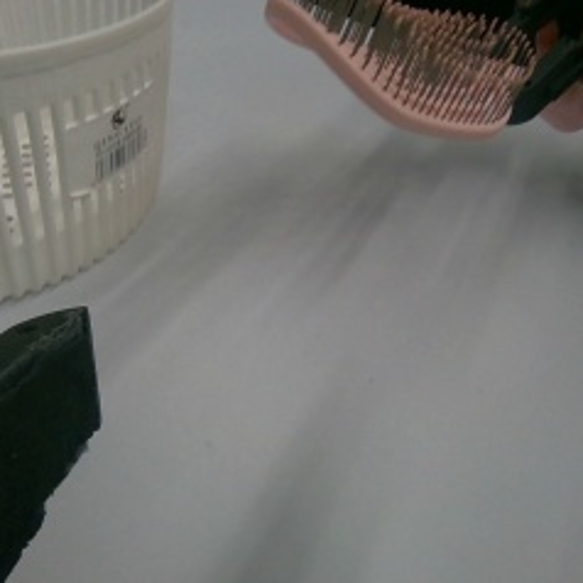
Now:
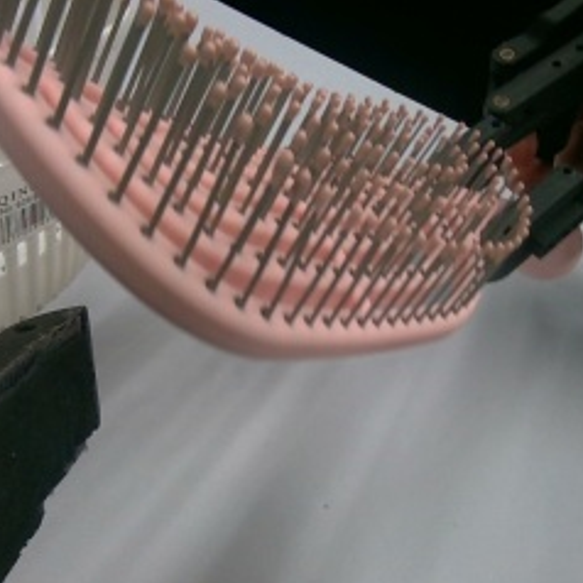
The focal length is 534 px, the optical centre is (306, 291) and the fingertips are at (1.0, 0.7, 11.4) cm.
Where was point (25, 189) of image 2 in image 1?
[113, 135]
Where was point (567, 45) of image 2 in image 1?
out of view
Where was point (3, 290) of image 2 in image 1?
[97, 223]
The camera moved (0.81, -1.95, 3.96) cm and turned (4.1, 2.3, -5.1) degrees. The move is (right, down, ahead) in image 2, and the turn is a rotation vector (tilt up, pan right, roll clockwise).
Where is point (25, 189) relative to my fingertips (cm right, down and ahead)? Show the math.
In image 1: (113, 135)
Lens distortion: small
Without the rotation = (113, 135) rotated by (-4.1, -2.3, 5.1) degrees = (105, 156)
Disparity in x = 105 - 25 = 80 px
Pixels from centre = 105 - 306 = -201 px
Depth = (focal length * move right - pixels from centre * move ahead) / disparity = (534 * 0.81 - (-201) * 3.96) / 80 = (432.54 - (-795.96)) / 80 = 1228.5 / 80 = 15.4 cm
Right of the camera = (x - centre x) * depth / focal length = (25 - 306) * 15.4 / 534 = -8.1 cm
Down from the camera = (y - centre y) * depth / focal length = (189 - 291) * 15.4 / 534 = -2.9 cm
From the fingertips = (right, down, depth) - fingertips = (-8.1, -2.9, 15.4) - (1.0, 0.7, 11.4) = (-9.1, -3.6, 4.0) cm
Would closing now pinch that exact spot? no
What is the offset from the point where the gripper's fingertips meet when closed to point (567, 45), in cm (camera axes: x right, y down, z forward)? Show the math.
In image 1: out of view, so can't triangulate
Depth by eye ≈ 18.0 cm
Right of the camera = (x - centre x) * depth / focal length = (567 - 306) * 18.0 / 534 = 8.8 cm
Down from the camera = (y - centre y) * depth / focal length = (45 - 291) * 18.0 / 534 = -8.3 cm
From the fingertips = (right, down, depth) - fingertips = (8.8, -8.3, 18.0) - (1.0, 0.7, 11.4) = (7.8, -9.0, 6.6) cm
Would closing now pinch that exact spot? no
